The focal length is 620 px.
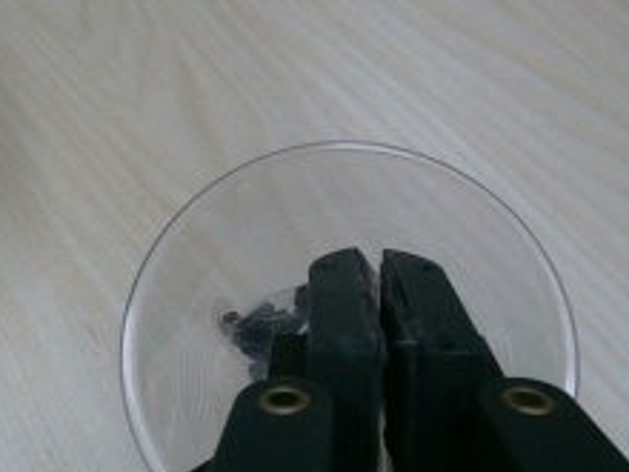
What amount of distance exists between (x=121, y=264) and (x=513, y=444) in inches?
6.39

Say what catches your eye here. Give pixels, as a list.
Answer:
- glass [184,290]

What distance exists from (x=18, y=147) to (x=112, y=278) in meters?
0.063

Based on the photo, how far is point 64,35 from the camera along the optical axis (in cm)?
24.1

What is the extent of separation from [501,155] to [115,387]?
14.9cm

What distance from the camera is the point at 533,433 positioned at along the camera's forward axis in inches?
2.53

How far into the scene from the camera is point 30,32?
241 millimetres

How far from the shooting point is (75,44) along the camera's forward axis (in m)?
0.239

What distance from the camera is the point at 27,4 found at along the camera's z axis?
24.7cm

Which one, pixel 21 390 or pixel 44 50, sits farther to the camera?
pixel 44 50

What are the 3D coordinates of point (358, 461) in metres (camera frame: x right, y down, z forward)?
(0.006, 0.028, 0.077)

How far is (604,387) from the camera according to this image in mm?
185

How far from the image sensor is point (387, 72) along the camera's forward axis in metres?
0.232

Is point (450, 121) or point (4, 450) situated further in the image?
point (450, 121)

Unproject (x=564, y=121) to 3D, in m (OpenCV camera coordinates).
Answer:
(0.090, -0.041, 0.224)

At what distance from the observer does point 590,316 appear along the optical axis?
0.637 ft

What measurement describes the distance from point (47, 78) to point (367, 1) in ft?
0.411

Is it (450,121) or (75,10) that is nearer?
(450,121)
